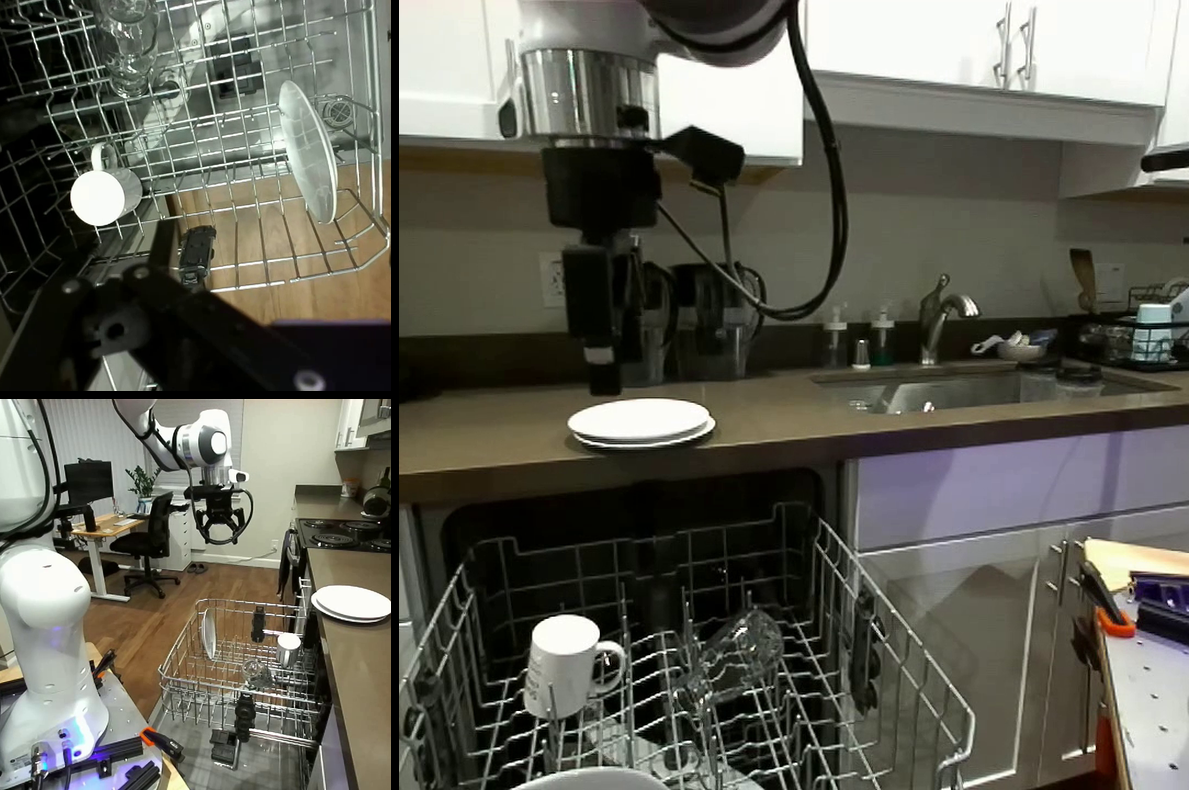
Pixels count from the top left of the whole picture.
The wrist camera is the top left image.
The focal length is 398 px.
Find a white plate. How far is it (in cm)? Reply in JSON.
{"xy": [308, 152], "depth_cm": 55.3}
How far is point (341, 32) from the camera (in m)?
0.92
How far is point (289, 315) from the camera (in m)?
1.46
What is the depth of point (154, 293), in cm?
10.7
